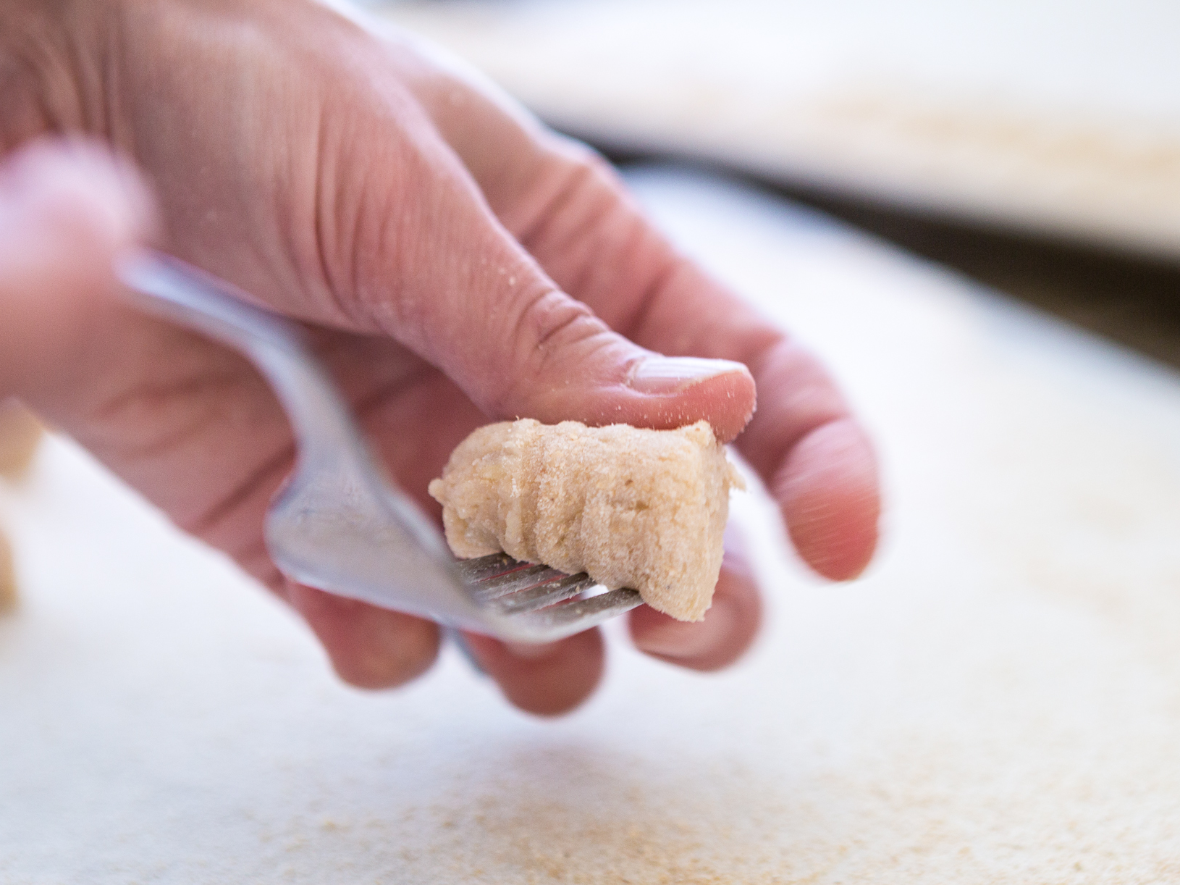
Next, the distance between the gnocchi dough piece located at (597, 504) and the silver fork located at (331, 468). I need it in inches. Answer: 1.2 in
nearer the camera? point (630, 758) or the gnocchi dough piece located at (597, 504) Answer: the gnocchi dough piece located at (597, 504)
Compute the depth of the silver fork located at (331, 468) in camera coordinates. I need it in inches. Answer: 7.4 in
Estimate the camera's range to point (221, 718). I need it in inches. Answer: 8.6 in
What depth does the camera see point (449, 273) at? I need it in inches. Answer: 7.6 in
